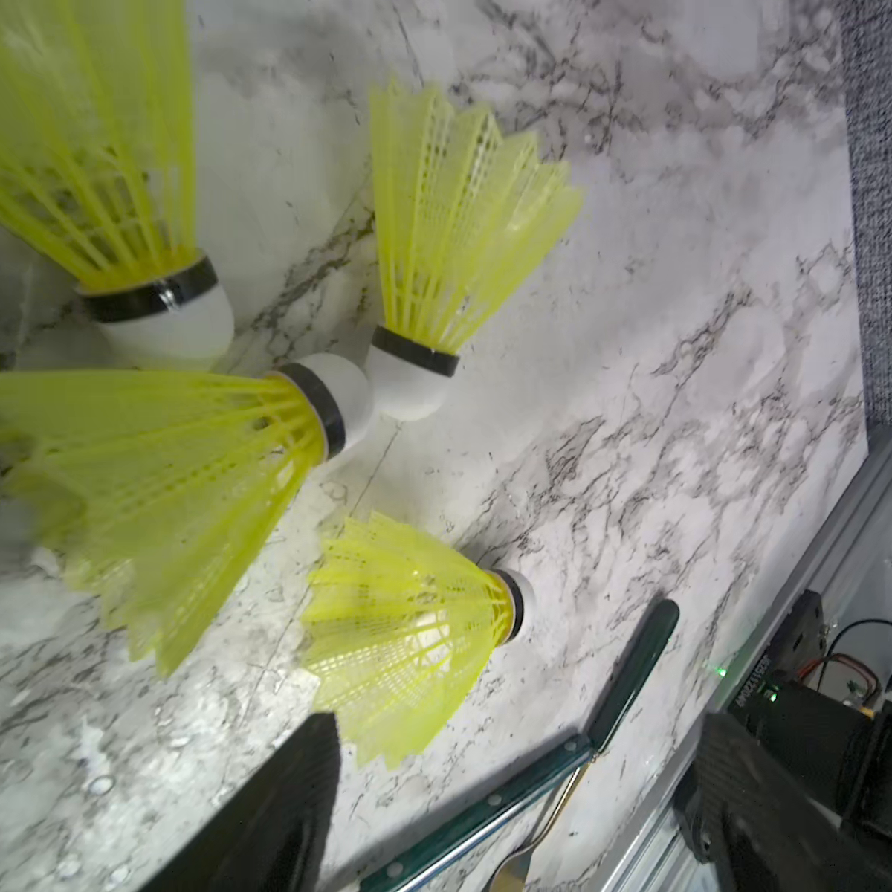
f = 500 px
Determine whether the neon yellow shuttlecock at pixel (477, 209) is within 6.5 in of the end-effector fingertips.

Yes.

